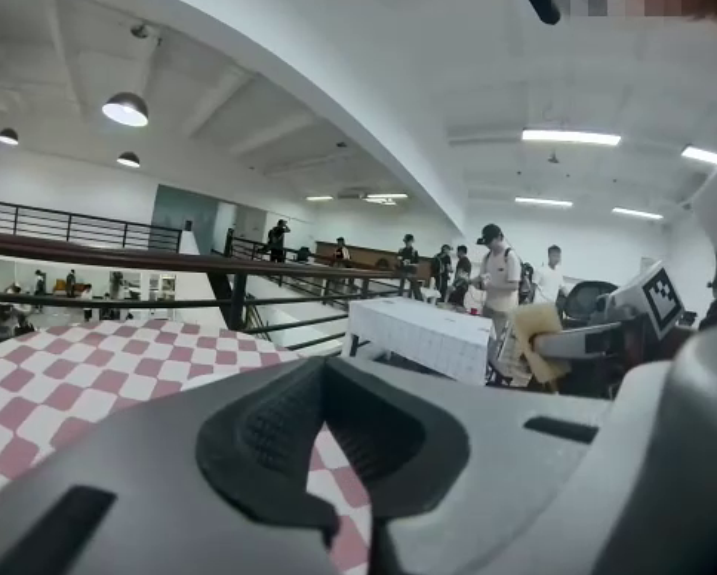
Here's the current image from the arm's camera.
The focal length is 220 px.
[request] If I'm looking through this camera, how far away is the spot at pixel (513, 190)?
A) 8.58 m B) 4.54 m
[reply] B) 4.54 m
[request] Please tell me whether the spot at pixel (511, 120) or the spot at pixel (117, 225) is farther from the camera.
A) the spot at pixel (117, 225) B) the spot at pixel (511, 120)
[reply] A) the spot at pixel (117, 225)
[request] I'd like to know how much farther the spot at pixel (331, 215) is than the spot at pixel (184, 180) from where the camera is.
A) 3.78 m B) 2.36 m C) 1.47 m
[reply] B) 2.36 m
